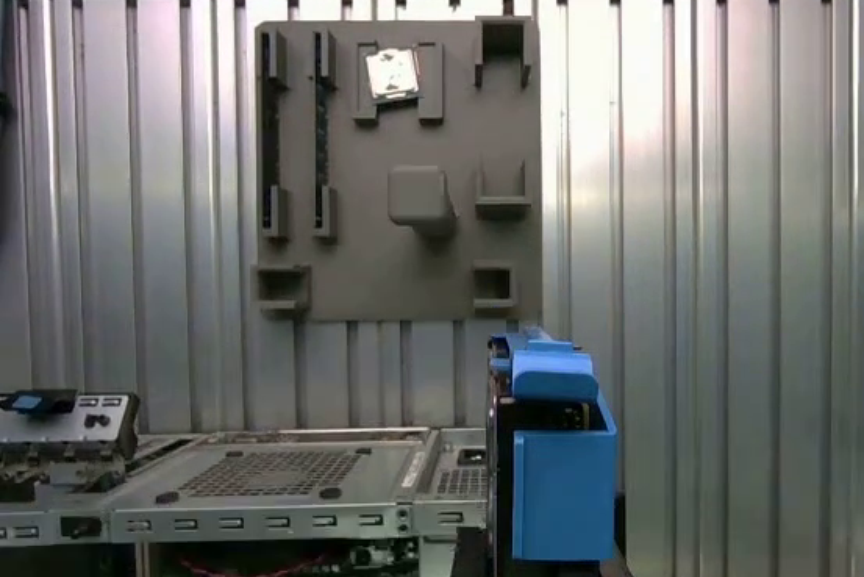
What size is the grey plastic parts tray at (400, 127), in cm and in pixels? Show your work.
True span: about 21.4 cm
Edge pixels: (398, 22), (398, 319)
Span in the image = 319 - 22 = 297 px
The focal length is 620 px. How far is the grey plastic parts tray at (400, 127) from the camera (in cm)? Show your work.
Depth = focal length * true span / span in the image = 620 * 21.4 / 297 = 44.7 cm
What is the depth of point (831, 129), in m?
0.459
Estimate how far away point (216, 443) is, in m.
0.413
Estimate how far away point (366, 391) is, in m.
0.458
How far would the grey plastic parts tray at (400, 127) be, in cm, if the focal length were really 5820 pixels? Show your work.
Depth = focal length * true span / span in the image = 5820 * 21.4 / 297 = 419.4 cm
